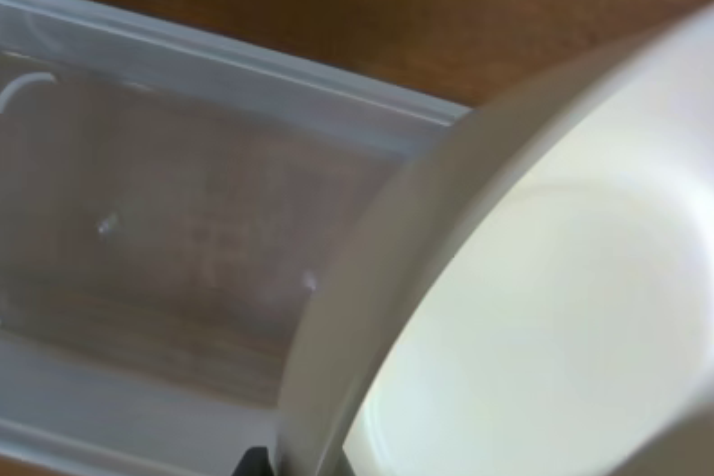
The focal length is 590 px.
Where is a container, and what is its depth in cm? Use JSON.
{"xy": [87, 175], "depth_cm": 32.7}
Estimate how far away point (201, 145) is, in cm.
32.5
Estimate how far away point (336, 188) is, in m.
0.325
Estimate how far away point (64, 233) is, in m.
0.330
